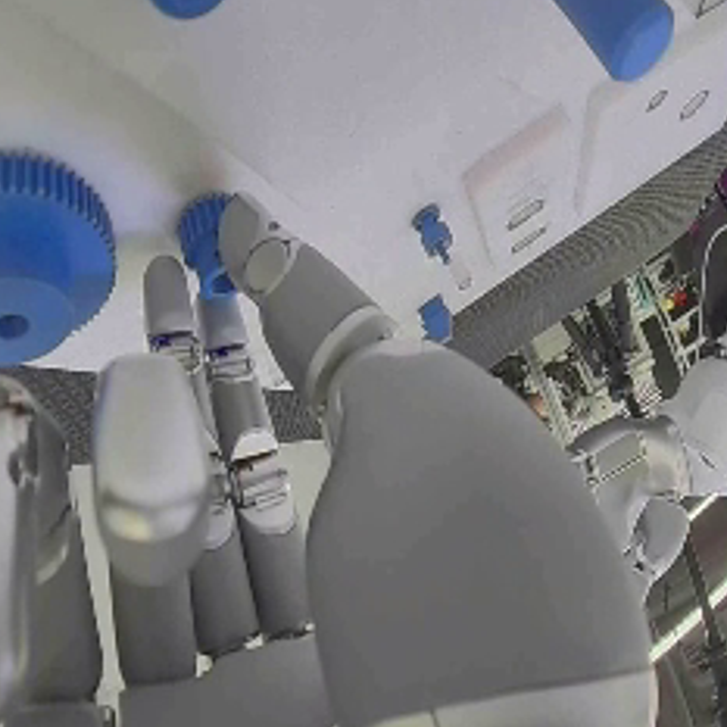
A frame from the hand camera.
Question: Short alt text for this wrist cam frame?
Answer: Robot hand reaching toward blue parts on white board

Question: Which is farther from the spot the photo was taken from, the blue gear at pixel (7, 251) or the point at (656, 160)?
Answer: point at (656, 160)

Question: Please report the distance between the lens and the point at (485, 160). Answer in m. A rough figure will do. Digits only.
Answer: 0.17

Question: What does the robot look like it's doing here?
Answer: Handling a small toothed part

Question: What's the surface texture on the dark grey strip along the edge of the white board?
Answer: Fine ridges or ribbing

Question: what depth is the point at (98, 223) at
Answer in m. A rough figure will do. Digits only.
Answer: 0.09

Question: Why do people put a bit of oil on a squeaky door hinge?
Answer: It cuts the friction between the metal parts so they move quietly.

